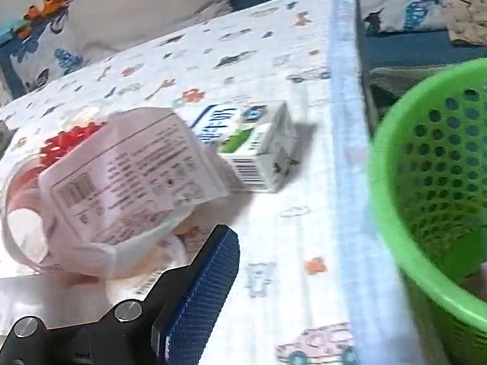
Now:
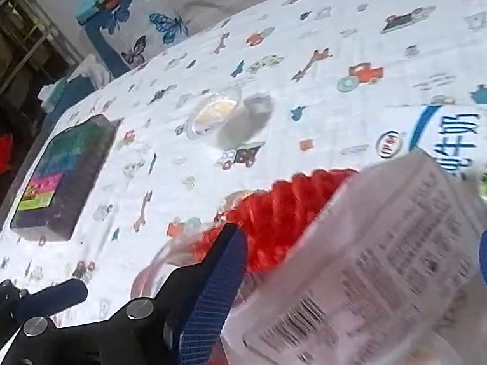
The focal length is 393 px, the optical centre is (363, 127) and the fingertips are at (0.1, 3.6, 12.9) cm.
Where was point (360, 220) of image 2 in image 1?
[121, 136]
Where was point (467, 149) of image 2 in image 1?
[222, 128]
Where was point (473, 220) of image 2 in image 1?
[209, 167]
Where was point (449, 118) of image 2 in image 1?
[218, 111]
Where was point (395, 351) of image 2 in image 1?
[141, 235]
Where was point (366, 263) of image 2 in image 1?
[122, 161]
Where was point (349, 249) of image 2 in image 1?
[111, 150]
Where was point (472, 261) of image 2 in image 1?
[203, 191]
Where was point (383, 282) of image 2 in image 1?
[131, 177]
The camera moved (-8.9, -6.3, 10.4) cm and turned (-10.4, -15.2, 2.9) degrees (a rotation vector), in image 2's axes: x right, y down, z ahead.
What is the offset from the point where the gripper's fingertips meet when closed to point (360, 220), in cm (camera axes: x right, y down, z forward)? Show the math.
Match in image 1: (121, 136)
Lens distortion: large, but it has little effect on this depth
With the camera's turn undone = (121, 136) rotated by (10.4, 15.2, -2.9) degrees = (245, 75)
Parallax in y = 75 - 220 = -145 px
Pixels from centre = 75 - 127 = -52 px
Depth = (focal length * move down - pixels from centre * move ahead) / parallax = (393 * (-6.3) - (-52) * 10.4) / (-145) = (-2475.9 - (-540.8)) / (-145) = -1935.1 / (-145) = 13.3 cm
Right of the camera = (x - centre x) * depth / focal length = (360 - 363) * 13.3 / 393 = -0.1 cm
Down from the camera = (y - centre y) * depth / focal length = (220 - 127) * 13.3 / 393 = 3.1 cm
From the fingertips = (right, down, depth) - fingertips = (-0.1, 3.1, 13.3) - (0.1, 3.6, 12.9) = (-0.2, -0.5, 0.4) cm
Is that point where the fingertips would close? maybe
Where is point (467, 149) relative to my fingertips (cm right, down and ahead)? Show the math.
Match in image 1: (222, 128)
Lens distortion: too large to triangulate
Depth ≈ 20.7 cm
Right of the camera = (x - centre x) * depth / focal length = (467 - 363) * 20.7 / 393 = 5.5 cm
Down from the camera = (y - centre y) * depth / focal length = (149 - 127) * 20.7 / 393 = 1.2 cm
From the fingertips = (right, down, depth) - fingertips = (5.5, 1.2, 20.7) - (0.1, 3.6, 12.9) = (5.4, -2.4, 7.8) cm
Is that point where the fingertips would close? no
